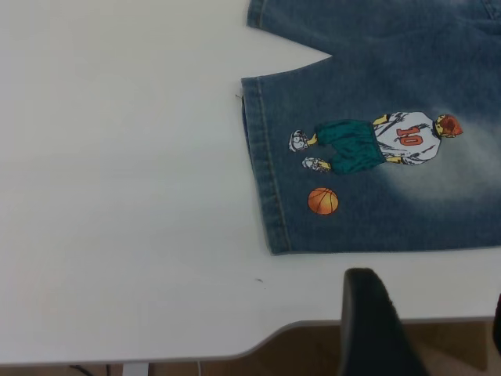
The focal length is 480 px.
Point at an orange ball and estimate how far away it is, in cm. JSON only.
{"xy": [322, 200], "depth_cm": 40.4}
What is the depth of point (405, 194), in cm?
40.6
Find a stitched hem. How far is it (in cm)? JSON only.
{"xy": [274, 218], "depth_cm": 39.9}
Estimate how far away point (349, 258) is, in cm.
37.8
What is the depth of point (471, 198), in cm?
40.6
